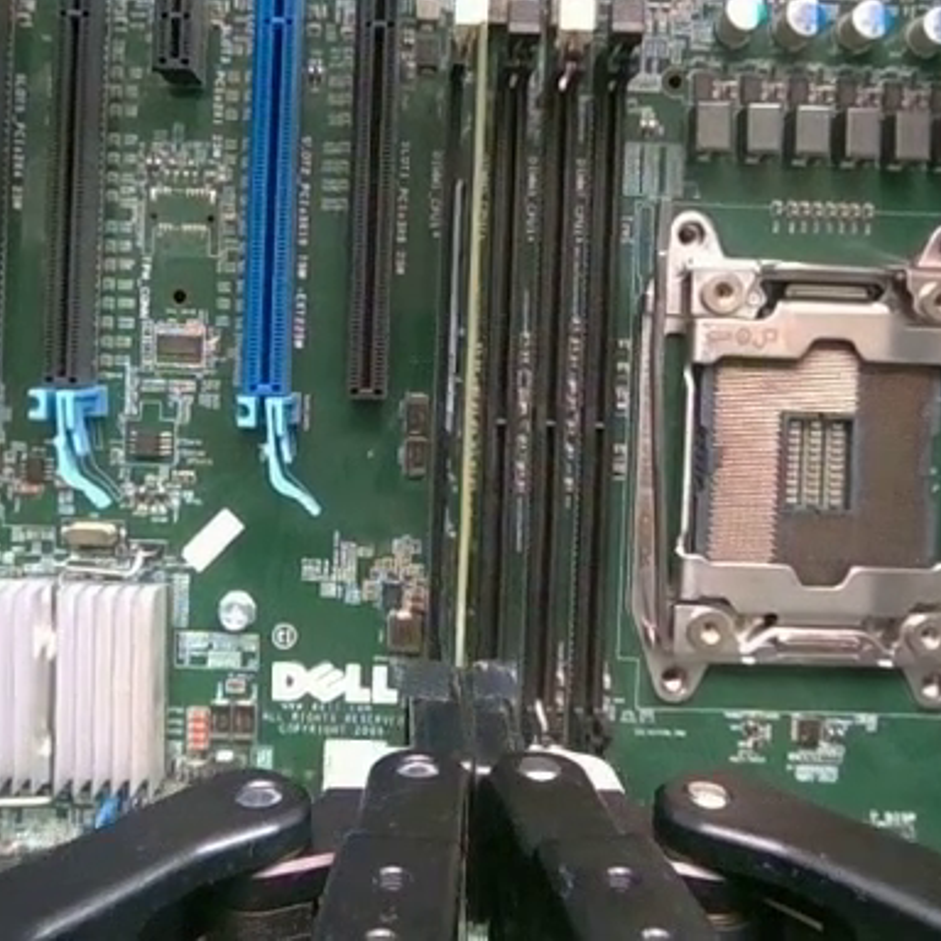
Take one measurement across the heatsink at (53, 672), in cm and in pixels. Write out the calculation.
True size ≈ 4.2 cm
Endpoints: (53, 581), (53, 787)
Size in pixels = 787 - 581 = 206 px
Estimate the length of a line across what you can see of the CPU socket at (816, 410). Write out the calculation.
True size ≈ 8.3 cm
Endpoints: (816, 265), (816, 665)
Size in pixels = 665 - 265 = 400 px
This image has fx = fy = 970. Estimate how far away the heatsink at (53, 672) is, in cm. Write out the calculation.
Distance = focal length · true size / size in pixels = 970 · 4.2 / 206 = 19.8 cm
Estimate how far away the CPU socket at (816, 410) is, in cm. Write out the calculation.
Distance = focal length · true size / size in pixels = 970 · 8.3 / 400 = 20.1 cm
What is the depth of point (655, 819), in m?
0.099
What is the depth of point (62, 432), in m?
0.187
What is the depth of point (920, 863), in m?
0.088
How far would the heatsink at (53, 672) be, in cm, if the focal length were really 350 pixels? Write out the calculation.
Distance = focal length · true size / size in pixels = 350 · 4.2 / 206 = 7.1 cm
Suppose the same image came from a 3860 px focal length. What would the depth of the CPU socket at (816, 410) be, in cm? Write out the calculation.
Distance = focal length · true size / size in pixels = 3860 · 8.3 / 400 = 80.1 cm
